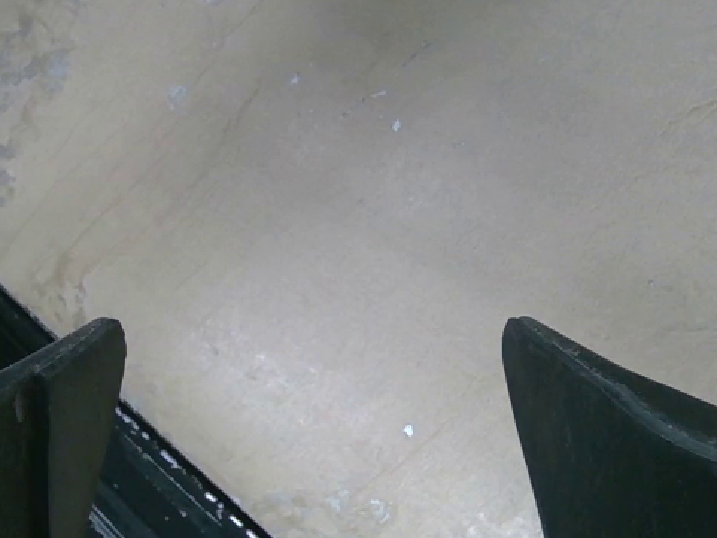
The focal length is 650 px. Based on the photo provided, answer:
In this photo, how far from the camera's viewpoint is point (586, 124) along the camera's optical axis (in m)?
0.329

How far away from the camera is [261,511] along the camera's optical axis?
365 mm

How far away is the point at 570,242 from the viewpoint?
1.069 feet

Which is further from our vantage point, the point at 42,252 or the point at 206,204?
the point at 42,252

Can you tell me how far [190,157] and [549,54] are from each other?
0.717ft

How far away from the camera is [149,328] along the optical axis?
401 mm

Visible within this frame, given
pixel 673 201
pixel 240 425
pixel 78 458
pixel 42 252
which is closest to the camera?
pixel 78 458

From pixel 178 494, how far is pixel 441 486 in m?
0.158

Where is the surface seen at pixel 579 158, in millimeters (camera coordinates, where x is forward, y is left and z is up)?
(328, -109, 55)

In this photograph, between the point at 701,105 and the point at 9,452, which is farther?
the point at 701,105

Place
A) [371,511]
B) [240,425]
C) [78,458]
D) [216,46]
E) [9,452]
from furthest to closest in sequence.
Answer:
[216,46], [240,425], [371,511], [78,458], [9,452]

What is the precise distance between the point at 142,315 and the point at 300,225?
121 mm

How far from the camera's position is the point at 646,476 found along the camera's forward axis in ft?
0.290

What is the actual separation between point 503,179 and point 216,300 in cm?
17.9

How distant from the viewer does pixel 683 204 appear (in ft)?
1.021

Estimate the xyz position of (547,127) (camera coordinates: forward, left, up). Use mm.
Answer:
(335, -96, 72)

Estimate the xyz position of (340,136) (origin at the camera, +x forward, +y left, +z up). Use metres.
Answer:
(0.371, 0.011, 0.076)

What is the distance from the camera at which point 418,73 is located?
1.180 ft

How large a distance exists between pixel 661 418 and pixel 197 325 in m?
0.331

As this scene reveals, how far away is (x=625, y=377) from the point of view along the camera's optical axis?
107 millimetres

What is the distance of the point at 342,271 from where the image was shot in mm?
363

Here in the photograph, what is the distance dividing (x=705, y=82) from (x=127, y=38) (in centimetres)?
34.8

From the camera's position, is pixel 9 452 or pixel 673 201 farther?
pixel 673 201
